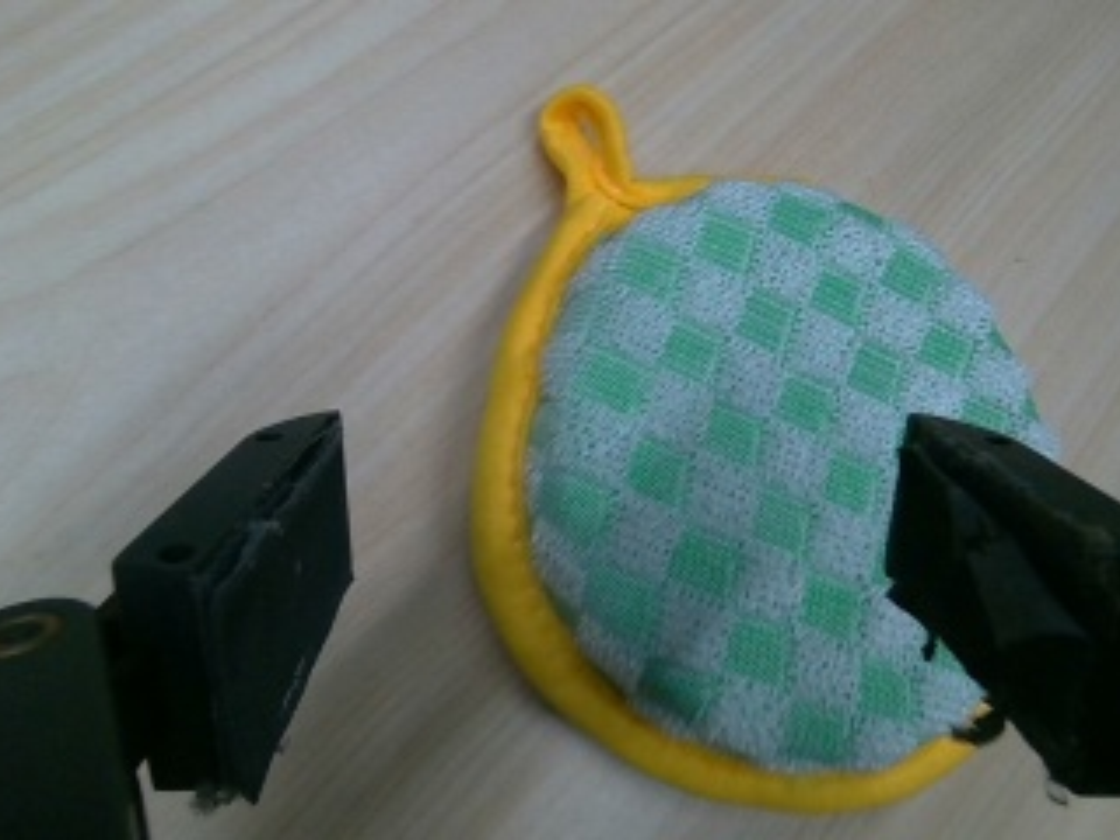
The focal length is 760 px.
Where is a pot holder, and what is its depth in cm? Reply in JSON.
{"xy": [743, 323], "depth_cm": 14.5}
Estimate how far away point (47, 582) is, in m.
0.122
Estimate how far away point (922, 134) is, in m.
0.192
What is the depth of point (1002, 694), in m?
0.075
